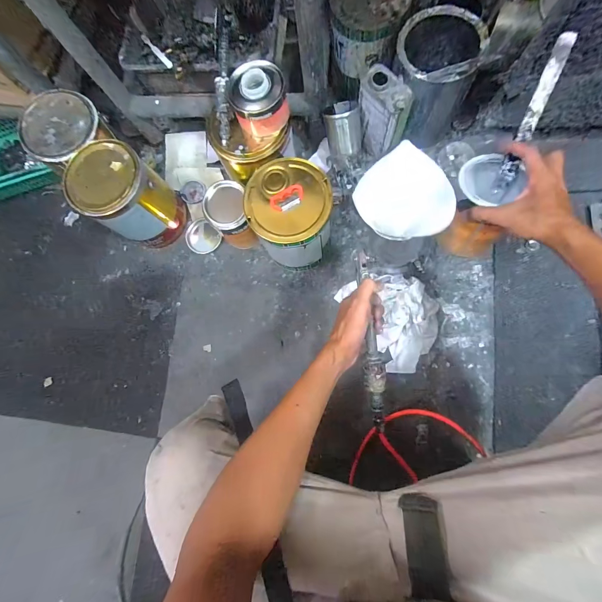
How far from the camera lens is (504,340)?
26.19 inches

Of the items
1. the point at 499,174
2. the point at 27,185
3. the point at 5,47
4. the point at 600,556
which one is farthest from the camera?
the point at 27,185

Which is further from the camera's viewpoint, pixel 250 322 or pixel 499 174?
pixel 250 322

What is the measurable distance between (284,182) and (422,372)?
490 mm

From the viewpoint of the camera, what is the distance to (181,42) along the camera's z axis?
628mm

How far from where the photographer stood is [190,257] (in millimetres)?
776

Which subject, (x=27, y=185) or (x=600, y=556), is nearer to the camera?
(x=600, y=556)

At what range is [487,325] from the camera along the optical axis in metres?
0.673

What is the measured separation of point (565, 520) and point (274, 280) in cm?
60.3

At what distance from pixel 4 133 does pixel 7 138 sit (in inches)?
0.51

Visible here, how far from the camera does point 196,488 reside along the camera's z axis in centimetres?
32.9

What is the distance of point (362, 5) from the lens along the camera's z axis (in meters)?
0.602

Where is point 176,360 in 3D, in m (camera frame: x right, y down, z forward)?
(-0.296, 0.142, 0.730)

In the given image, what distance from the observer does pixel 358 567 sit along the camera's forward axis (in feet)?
1.073

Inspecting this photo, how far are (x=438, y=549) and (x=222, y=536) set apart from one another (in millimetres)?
219

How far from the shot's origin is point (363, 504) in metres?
0.344

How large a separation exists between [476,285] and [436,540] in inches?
20.99

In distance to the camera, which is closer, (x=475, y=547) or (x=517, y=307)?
(x=475, y=547)

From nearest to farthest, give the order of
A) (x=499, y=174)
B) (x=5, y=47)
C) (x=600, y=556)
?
(x=600, y=556) → (x=499, y=174) → (x=5, y=47)

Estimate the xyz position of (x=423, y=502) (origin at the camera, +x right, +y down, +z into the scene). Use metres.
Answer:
(0.129, 0.212, 0.323)

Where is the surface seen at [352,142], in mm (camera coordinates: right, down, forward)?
(115, -352, 684)

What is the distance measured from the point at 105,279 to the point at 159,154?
35.0 centimetres

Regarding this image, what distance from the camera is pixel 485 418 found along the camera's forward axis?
25.34 inches
